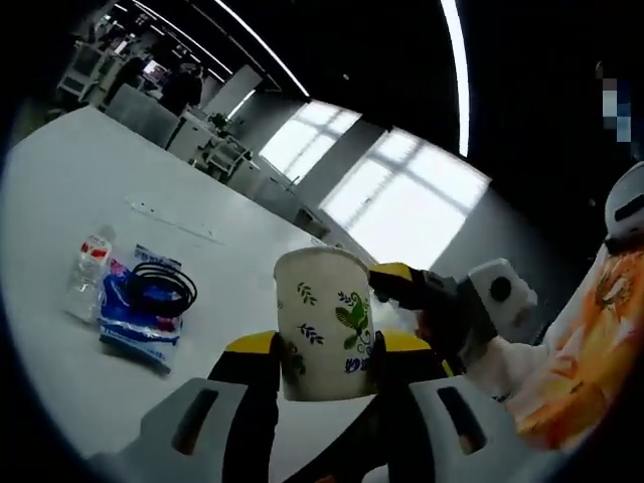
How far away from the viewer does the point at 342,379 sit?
84 mm

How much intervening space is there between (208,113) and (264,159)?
7.447 feet

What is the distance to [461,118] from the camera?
150.1cm

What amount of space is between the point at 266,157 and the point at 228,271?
424.4cm

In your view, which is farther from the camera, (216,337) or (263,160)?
(263,160)

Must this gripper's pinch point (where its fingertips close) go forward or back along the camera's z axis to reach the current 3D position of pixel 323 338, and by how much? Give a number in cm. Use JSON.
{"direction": "back", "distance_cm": 3.1}

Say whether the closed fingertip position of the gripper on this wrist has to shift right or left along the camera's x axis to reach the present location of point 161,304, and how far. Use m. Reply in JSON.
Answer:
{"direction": "left", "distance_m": 0.224}

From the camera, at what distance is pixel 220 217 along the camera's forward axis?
0.706 meters

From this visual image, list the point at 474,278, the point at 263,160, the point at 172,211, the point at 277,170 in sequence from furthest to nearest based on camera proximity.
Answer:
the point at 263,160 → the point at 277,170 → the point at 172,211 → the point at 474,278

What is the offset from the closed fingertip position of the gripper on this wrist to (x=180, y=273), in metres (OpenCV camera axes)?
(-0.243, 0.006, 0.165)

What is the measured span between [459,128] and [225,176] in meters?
3.313

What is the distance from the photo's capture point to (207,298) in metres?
0.359

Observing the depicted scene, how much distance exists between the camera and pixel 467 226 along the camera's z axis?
2.118 m

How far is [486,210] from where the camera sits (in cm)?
203.3

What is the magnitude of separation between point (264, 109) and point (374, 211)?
4.593 metres

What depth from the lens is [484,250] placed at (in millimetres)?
1946

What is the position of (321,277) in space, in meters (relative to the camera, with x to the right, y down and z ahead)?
(-0.003, 0.019, 0.108)

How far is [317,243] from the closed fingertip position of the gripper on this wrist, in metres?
1.657

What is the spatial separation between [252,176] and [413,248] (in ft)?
9.065

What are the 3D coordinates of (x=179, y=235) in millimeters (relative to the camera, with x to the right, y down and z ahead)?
(-361, -8, 426)

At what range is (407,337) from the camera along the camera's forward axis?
0.092 metres

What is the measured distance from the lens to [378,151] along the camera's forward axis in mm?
2960

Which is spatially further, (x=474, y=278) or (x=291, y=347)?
(x=474, y=278)

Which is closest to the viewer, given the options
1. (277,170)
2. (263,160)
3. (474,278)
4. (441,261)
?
(474,278)

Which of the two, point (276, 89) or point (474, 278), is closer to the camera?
point (474, 278)

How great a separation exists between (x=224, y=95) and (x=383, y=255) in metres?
5.399

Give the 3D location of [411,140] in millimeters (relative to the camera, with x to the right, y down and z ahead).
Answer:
(1238, -1479, 2764)
